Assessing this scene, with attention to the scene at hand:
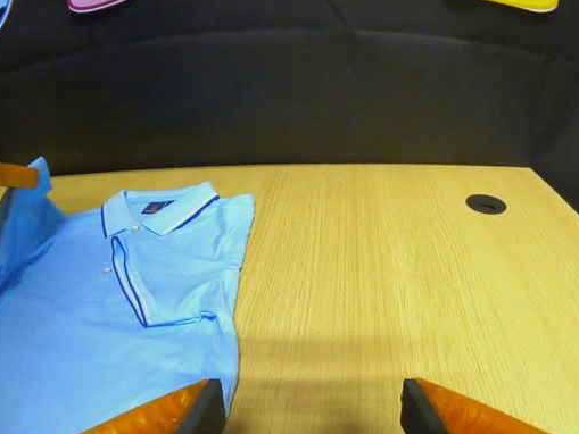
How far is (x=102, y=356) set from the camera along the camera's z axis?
0.24m

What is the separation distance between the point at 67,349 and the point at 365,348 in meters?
0.24

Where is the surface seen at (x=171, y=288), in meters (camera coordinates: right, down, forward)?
(-0.105, 0.070, 0.304)

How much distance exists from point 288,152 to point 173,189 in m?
0.18

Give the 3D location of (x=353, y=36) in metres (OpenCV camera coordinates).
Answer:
(0.076, -0.257, 0.400)

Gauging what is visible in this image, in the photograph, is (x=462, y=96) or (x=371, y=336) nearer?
(x=371, y=336)

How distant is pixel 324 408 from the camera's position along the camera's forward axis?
0.20 m

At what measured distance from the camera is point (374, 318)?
0.26 metres

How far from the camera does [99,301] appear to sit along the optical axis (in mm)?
300

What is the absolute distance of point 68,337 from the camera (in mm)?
259

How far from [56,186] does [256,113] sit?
0.42m

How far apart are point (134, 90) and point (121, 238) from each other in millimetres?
264

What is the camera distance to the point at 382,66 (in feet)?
1.40

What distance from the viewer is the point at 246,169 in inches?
21.79

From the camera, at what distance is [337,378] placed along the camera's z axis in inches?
8.59

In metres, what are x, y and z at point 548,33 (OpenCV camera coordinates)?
(0.349, -0.293, 0.342)

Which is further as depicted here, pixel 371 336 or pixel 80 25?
pixel 80 25

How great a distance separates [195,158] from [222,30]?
0.24m

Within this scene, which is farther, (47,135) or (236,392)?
(47,135)

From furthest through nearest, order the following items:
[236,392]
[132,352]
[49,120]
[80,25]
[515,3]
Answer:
1. [49,120]
2. [80,25]
3. [515,3]
4. [132,352]
5. [236,392]

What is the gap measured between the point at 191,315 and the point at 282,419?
0.12m

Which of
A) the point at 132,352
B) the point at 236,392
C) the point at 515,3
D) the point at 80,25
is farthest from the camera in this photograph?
the point at 80,25

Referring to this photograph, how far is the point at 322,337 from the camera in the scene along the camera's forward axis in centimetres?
25.2
